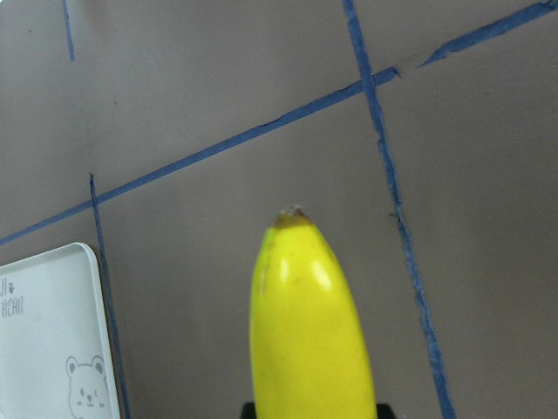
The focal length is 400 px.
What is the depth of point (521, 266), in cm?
27.4
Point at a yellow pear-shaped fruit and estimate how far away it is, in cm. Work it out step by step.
Location: (310, 364)
Opposite edges: (250, 322), (356, 312)
Span in pixels = sqrt((356 - 250)**2 + (322 - 312)**2) = 106 px
Real span ~ 3.4 cm
Depth = focal length * real span / span in pixels = 400 * 3.4 / 106 = 12.8 cm
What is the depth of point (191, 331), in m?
0.448
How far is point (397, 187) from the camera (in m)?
0.319
